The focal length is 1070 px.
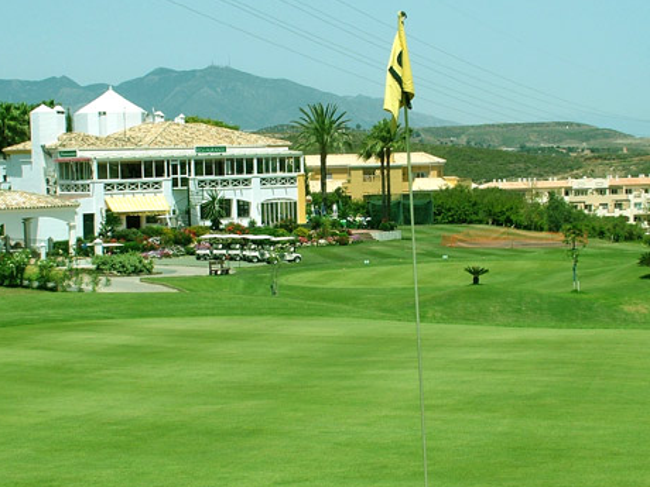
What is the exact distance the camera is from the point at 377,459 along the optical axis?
1294cm

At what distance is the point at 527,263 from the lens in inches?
2470

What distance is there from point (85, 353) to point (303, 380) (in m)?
6.34

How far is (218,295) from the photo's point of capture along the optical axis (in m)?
40.2

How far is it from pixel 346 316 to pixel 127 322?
7311 mm

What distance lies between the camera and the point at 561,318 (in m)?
42.3

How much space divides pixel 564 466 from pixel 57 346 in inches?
592

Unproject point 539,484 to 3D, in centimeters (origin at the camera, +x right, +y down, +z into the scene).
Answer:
(231, 261, 1146)

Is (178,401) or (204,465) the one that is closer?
(204,465)

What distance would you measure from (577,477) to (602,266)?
175 feet

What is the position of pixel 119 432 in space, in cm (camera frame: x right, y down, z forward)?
(-284, 261, 1469)

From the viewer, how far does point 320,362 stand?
21.5m

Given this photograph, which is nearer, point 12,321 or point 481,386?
point 481,386

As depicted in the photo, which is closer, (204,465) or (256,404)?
(204,465)

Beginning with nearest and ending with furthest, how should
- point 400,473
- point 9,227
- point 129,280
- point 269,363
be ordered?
point 400,473 → point 269,363 → point 129,280 → point 9,227

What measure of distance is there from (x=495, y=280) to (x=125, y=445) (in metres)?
45.3

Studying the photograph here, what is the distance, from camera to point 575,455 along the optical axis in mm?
12751

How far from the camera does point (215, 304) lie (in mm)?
36323

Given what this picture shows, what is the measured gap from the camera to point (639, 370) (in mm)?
19587

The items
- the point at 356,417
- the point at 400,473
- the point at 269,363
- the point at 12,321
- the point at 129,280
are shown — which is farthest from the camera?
the point at 129,280

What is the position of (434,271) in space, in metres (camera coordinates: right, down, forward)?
(6.29, 1.63, 61.35)

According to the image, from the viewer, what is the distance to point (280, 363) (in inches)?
836

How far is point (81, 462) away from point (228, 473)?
2.00 meters
